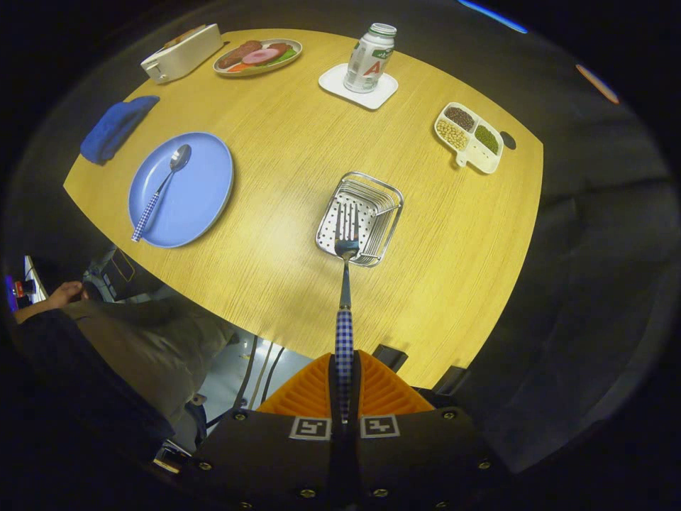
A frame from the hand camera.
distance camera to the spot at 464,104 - 35.4 centimetres
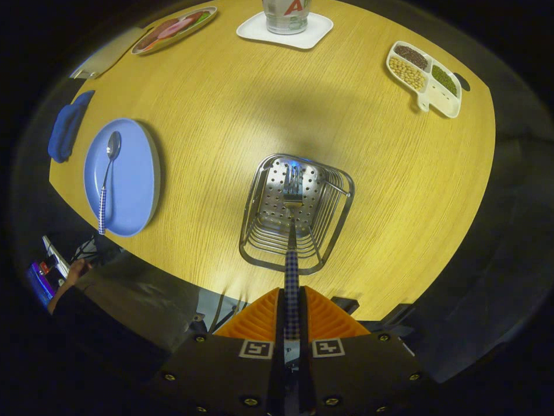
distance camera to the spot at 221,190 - 24.5 centimetres
